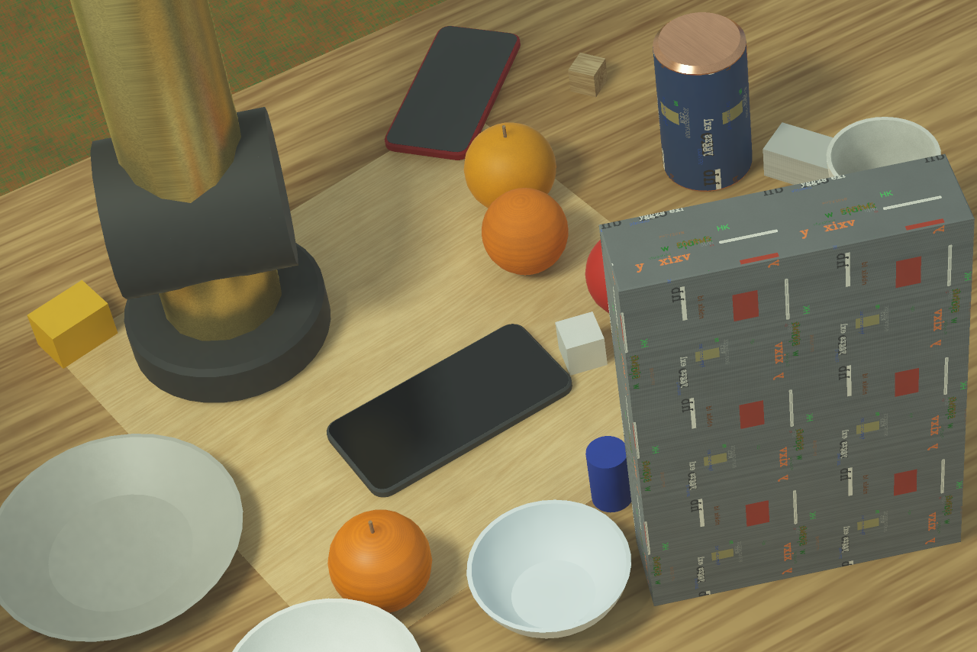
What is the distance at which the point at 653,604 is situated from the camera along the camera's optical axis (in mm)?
1504

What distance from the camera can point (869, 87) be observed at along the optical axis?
1810 mm

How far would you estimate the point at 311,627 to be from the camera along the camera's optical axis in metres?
1.495

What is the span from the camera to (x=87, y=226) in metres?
1.808

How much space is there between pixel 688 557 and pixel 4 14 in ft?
6.300

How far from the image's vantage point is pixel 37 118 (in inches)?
118.02

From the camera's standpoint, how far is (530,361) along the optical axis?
5.410 ft

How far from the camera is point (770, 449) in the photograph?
1414 mm

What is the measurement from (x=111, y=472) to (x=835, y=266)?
55.9 cm

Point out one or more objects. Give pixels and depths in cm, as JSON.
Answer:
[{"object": "block", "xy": [581, 343], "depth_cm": 162.9}, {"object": "bowl", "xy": [549, 568], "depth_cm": 153.1}]

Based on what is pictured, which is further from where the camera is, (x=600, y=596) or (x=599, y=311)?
(x=599, y=311)

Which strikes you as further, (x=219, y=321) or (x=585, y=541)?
(x=219, y=321)

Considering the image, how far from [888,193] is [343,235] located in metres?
0.554

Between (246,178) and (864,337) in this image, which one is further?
(246,178)

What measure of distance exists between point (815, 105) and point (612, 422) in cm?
34.1

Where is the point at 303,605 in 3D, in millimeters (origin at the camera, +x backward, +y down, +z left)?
(-1489, 174, 115)

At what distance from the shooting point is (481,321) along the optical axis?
5.551ft

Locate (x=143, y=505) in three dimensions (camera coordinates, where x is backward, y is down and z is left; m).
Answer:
(-1.607, 0.120, 0.232)
